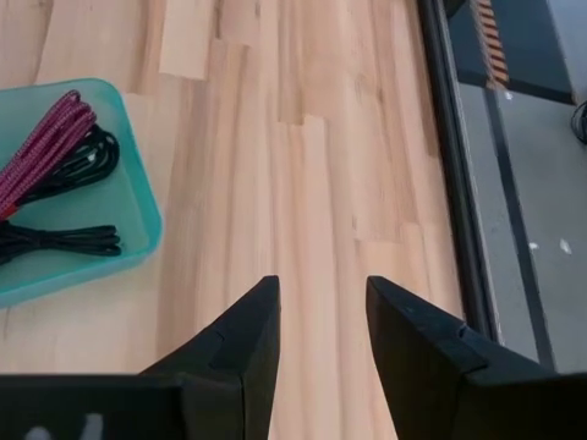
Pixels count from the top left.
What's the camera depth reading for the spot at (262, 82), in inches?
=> 15.2 inches
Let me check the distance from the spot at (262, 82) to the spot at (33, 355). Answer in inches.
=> 11.6 inches
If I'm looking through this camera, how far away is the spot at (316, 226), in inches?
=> 14.0 inches
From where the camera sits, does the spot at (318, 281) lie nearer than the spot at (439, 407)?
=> no
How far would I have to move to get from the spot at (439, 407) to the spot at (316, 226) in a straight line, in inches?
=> 11.4 inches
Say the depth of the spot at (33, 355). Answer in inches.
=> 10.2 inches
